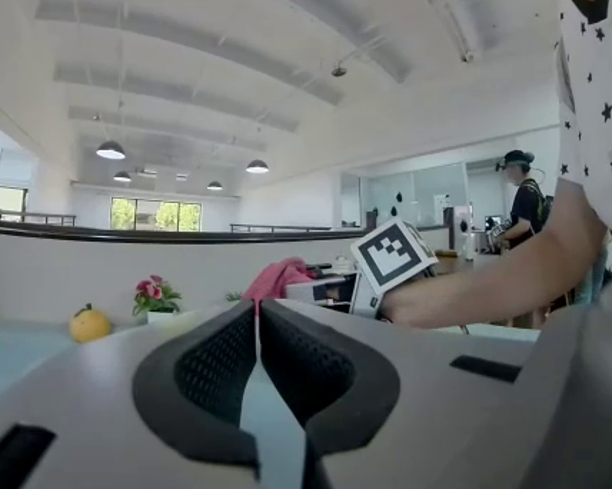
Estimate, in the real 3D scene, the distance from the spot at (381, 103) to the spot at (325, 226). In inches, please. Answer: About 111.4 in.
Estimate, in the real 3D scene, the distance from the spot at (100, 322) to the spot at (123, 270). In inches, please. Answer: About 5.8 in.
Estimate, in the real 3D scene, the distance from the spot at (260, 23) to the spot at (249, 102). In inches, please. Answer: About 83.8 in.
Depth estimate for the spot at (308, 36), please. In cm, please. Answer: I'd estimate 224.7 cm.
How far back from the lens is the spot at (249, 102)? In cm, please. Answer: Around 392.2 cm.
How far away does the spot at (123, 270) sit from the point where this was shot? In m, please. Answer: Depth: 0.447 m.
